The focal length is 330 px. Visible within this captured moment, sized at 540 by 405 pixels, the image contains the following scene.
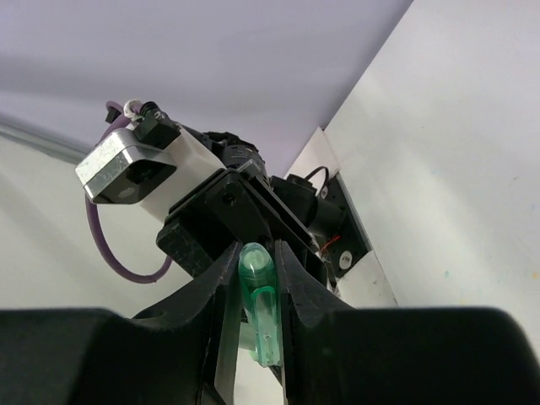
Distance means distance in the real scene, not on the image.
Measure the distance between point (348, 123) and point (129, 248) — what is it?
0.658 meters

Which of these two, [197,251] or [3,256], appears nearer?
[197,251]

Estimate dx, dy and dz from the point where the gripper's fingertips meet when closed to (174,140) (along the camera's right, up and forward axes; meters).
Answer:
(-0.055, 0.059, 0.056)

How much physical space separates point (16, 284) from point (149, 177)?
1.144 m

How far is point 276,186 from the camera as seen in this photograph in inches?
19.35

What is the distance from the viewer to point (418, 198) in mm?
441

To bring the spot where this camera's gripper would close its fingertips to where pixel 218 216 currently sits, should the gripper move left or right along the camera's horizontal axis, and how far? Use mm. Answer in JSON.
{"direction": "left", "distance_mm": 27}

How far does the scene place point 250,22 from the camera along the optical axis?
0.626 metres

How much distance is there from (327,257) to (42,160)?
0.693 meters

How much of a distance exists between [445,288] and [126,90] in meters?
0.674

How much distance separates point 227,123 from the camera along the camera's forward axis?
0.754 meters

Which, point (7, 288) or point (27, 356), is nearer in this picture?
point (27, 356)

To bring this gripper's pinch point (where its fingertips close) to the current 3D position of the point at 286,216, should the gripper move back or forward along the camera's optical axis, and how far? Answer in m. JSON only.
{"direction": "forward", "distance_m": 0.088}

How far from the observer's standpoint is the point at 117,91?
2.253ft

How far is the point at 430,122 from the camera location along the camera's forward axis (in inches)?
18.27

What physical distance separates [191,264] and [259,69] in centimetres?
56.8

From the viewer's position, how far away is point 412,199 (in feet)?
1.475

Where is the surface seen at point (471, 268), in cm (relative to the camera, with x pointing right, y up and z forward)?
(20.7, -6.6, 34.2)

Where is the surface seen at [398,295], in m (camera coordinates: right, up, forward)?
(0.159, -0.113, 0.415)

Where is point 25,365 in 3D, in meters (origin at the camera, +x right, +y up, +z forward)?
(-0.023, -0.015, 0.031)

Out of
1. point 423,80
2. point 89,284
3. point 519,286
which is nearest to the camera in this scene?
point 519,286

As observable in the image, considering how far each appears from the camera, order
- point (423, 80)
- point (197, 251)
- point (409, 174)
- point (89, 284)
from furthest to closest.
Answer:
point (89, 284) → point (423, 80) → point (409, 174) → point (197, 251)

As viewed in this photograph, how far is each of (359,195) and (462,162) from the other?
0.615ft

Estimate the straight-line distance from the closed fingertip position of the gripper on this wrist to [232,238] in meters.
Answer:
0.068

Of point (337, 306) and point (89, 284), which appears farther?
point (89, 284)

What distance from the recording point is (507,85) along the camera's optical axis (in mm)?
374

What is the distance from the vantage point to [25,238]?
935 mm
